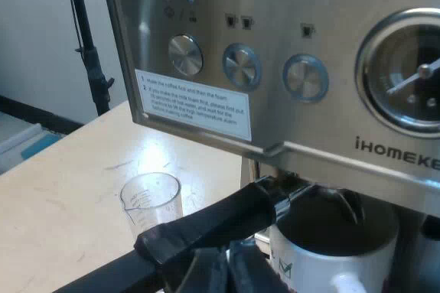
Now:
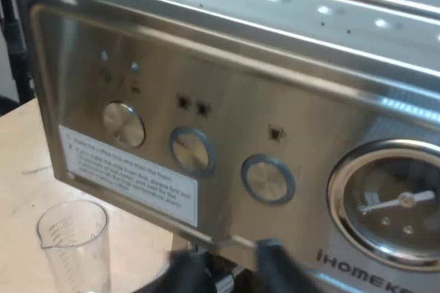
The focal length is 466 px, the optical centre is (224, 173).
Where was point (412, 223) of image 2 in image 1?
[433, 95]
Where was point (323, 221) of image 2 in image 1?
[356, 108]
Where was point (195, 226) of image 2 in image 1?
[249, 140]
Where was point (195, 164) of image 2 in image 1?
[245, 78]
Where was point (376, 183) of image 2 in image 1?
[398, 62]
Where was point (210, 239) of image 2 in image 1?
[262, 151]
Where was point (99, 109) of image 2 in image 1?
[166, 45]
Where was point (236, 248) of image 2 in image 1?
[285, 154]
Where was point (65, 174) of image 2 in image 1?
[141, 115]
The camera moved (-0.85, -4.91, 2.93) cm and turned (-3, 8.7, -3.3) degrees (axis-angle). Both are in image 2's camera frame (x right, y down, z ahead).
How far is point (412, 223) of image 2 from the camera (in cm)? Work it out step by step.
Match in image 1: (433, 95)
Lens distortion: small
Corrected for the turn = (433, 95) rotated by (3, -8.7, 3.3) degrees = (359, 84)
Parallax in y = 84 - 223 = -139 px
Pixels from centre = 84 - 173 = -89 px
Depth = (focal length · move down - pixels from centre · move ahead) / parallax = (466 · (-4.91) - (-89) · 2.93) / (-139) = (-2288.06 - (-260.77)) / (-139) = -2027.29 / (-139) = 14.6 cm
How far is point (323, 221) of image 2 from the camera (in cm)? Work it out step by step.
Match in image 1: (356, 108)
Lens distortion: small
Corrected for the turn = (356, 108) rotated by (3, -8.7, 3.3) degrees = (287, 91)
Parallax in y = 91 - 221 = -130 px
Pixels from centre = 91 - 173 = -82 px
Depth = (focal length · move down - pixels from centre · move ahead) / parallax = (466 · (-4.91) - (-82) · 2.93) / (-130) = (-2288.06 - (-240.26)) / (-130) = -2047.8 / (-130) = 15.8 cm
